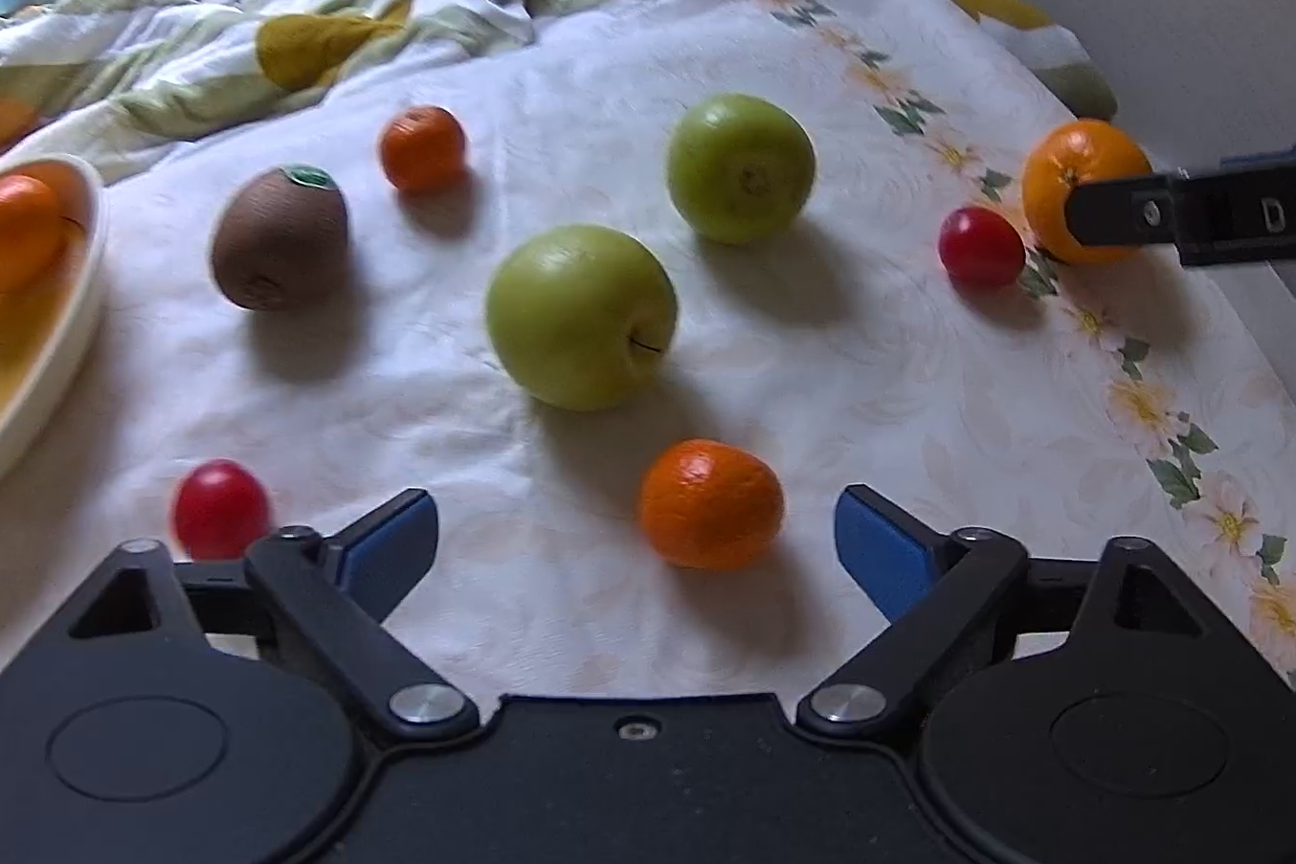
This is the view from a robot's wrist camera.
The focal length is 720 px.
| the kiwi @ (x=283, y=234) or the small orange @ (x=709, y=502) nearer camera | small orange |
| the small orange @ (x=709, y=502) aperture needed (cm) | 3.5 |
